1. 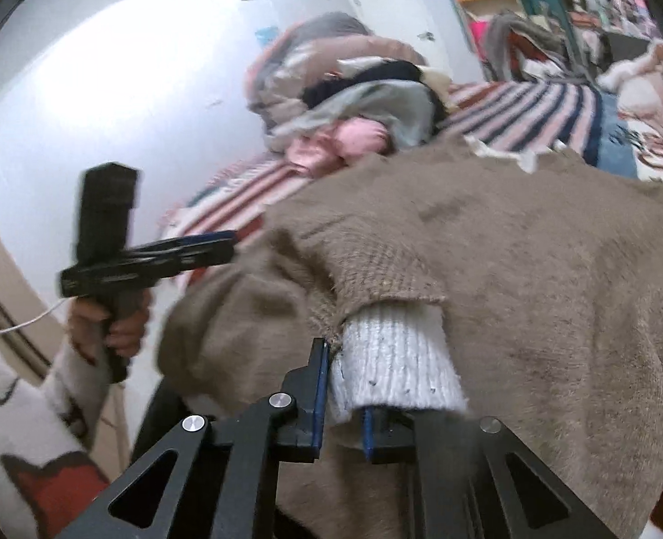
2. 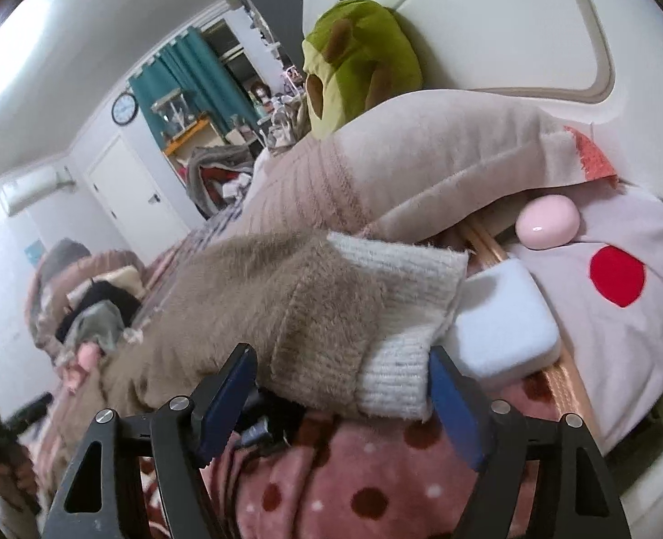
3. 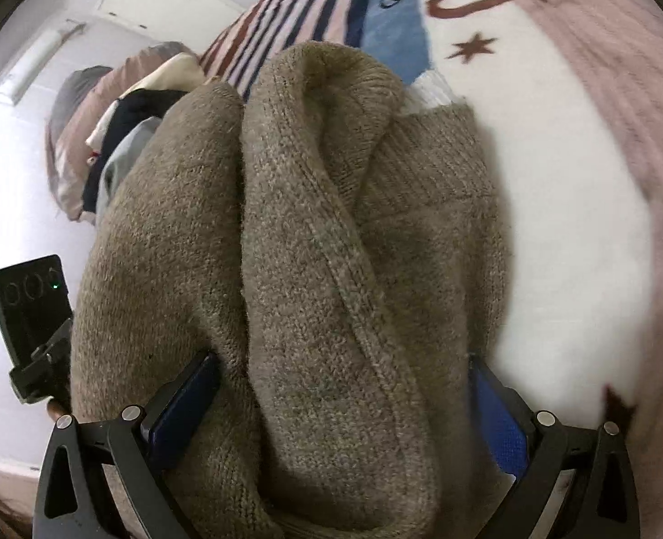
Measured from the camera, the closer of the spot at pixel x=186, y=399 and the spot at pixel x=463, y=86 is the spot at pixel x=186, y=399.
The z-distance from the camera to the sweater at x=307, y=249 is 77mm.
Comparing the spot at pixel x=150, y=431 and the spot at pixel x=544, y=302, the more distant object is the spot at pixel x=544, y=302.
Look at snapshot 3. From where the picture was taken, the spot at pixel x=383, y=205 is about 107mm away.
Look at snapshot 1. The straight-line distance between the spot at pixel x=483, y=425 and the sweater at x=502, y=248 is 141mm.
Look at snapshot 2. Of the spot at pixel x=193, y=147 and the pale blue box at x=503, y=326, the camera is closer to the pale blue box at x=503, y=326.
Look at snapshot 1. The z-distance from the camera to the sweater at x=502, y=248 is 166mm.
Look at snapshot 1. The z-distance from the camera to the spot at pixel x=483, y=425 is 61mm.
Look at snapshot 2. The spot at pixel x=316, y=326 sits 128mm from the camera.
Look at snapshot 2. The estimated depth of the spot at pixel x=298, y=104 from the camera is 625mm.
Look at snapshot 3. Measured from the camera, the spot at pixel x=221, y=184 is 96mm away.
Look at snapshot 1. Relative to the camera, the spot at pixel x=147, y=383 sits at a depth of 1080mm.
